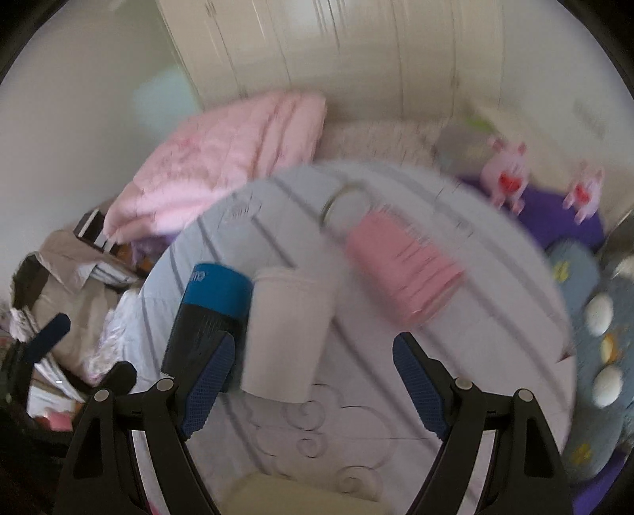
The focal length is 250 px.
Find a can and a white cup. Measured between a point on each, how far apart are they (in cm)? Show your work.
Can: at (206, 312), depth ~ 18.2 cm
White cup: at (283, 332), depth ~ 16.1 cm
Offset in the image plane ~ 6.6 cm
Depth offset = 18.2 - 16.1 = 2.1 cm
Distance = sqrt(offset in the image plane**2 + depth offset**2) = sqrt(6.6**2 + 2.1**2) = 6.9 cm
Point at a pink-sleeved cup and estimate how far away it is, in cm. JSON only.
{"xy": [392, 258], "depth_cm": 17.3}
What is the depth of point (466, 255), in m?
0.219
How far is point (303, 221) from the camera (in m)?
0.286
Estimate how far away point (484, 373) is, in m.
0.157
